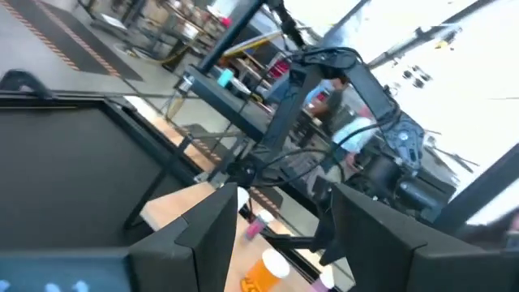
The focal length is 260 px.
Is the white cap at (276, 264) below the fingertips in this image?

yes

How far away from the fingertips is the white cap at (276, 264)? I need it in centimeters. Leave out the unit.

30.8

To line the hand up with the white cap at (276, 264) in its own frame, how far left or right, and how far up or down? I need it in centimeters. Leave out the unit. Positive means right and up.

1.1, -23.1

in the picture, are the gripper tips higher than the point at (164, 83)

no

